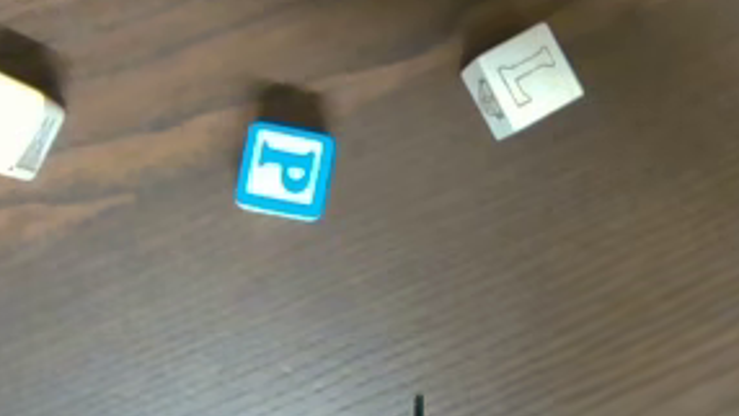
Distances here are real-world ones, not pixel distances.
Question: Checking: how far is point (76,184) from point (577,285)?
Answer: 7.8 inches

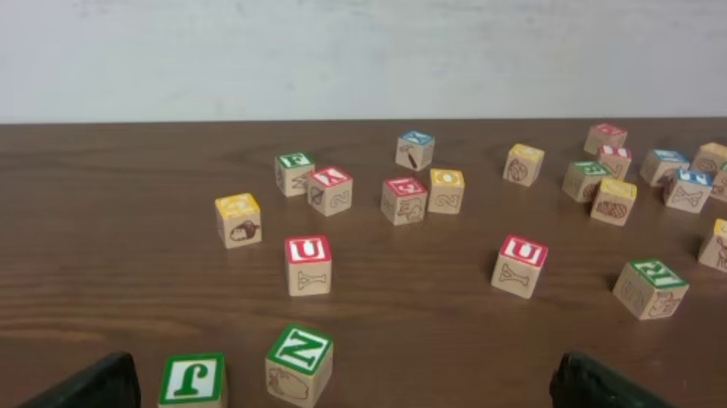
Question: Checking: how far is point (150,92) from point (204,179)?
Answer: 6.8 inches

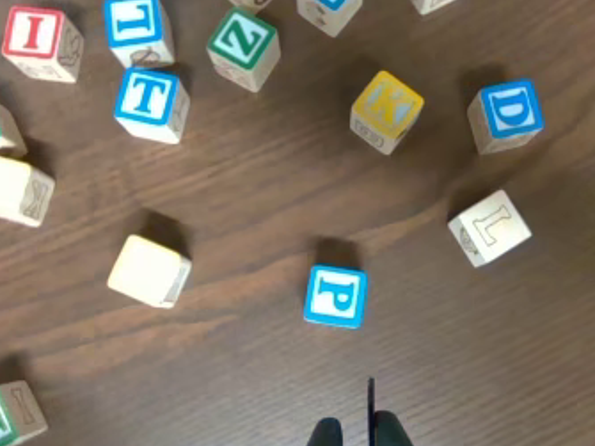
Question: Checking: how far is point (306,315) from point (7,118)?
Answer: 8.2 inches

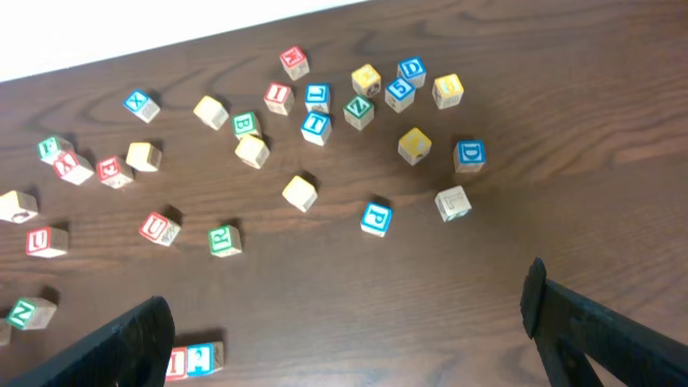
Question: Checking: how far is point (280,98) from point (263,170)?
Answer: 4.0 inches

